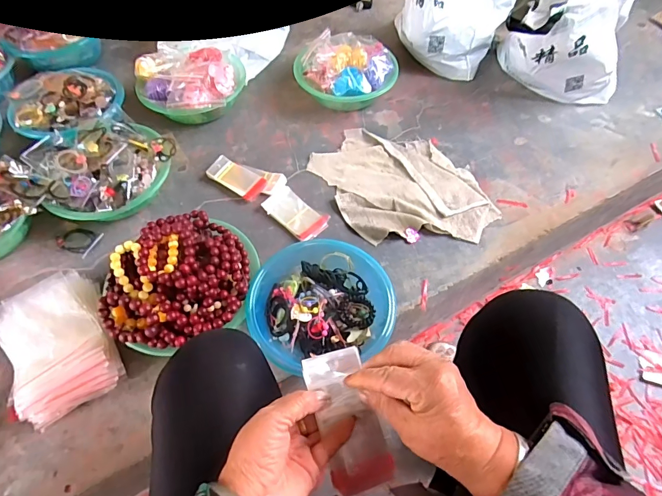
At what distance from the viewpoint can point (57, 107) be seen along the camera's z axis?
83.3 centimetres

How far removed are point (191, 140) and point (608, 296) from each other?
1014 mm

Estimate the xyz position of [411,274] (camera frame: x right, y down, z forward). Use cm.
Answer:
(14.8, 4.8, 73.9)

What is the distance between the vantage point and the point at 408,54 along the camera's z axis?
1.108 meters

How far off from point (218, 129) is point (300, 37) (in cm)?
43.6

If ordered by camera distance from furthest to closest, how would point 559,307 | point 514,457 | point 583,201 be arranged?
point 583,201 → point 559,307 → point 514,457

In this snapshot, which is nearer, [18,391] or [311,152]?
[18,391]

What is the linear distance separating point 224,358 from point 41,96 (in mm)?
775

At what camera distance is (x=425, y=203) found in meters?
0.816

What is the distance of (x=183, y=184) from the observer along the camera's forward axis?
84.8cm

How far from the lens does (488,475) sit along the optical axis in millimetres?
297

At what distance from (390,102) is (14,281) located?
2.846ft

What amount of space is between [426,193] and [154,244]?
20.56 inches

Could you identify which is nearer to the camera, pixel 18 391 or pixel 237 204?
pixel 18 391

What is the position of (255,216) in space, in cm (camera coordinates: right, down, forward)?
(-14.8, -6.2, 79.6)

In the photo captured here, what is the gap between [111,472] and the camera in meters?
0.580

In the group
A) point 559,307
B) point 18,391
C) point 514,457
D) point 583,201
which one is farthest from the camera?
point 583,201

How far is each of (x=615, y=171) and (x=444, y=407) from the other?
84.6 centimetres

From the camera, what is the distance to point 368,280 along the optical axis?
0.684 meters

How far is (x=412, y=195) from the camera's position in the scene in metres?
0.828

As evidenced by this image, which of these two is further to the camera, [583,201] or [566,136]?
[566,136]

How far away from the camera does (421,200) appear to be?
2.684 feet

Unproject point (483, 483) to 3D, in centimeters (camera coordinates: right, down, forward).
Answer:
(11.3, 17.4, 29.8)
